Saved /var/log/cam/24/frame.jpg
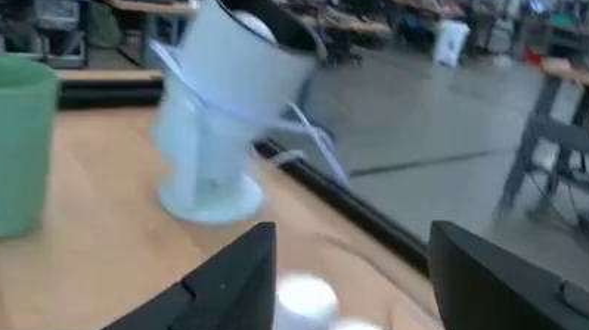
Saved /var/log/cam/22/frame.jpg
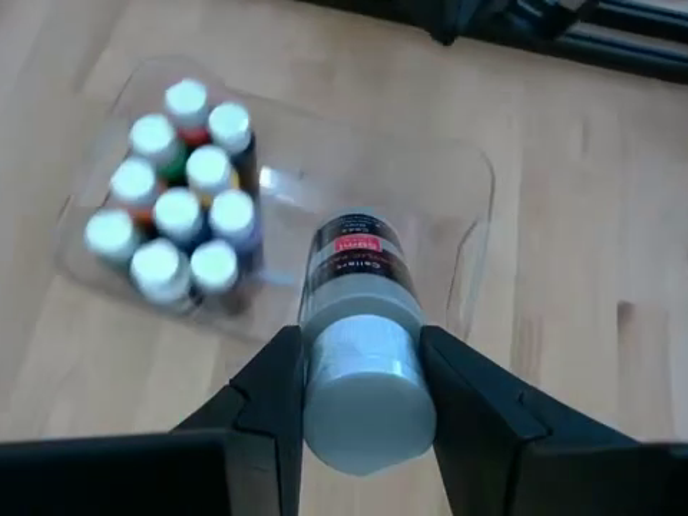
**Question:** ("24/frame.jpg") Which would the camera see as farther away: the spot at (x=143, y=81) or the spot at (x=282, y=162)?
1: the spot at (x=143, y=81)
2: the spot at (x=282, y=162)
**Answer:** 1

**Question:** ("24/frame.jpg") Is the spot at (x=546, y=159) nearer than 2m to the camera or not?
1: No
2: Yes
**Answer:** 1

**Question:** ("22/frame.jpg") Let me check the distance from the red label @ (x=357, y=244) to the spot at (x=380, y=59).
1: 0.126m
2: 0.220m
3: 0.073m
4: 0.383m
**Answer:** 4

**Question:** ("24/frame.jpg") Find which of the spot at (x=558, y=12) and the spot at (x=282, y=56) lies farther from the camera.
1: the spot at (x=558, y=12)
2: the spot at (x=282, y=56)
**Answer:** 1

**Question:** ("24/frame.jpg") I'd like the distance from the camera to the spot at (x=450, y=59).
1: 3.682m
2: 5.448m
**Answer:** 2

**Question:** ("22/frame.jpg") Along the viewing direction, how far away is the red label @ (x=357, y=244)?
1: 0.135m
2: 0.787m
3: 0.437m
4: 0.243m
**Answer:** 1

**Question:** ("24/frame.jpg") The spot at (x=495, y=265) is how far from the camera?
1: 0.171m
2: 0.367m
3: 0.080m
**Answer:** 3

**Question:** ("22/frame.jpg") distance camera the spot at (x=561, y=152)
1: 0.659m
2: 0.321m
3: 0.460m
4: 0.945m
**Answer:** 3

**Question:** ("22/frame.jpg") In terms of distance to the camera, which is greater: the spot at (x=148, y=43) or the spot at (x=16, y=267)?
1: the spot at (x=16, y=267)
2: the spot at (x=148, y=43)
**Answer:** 2

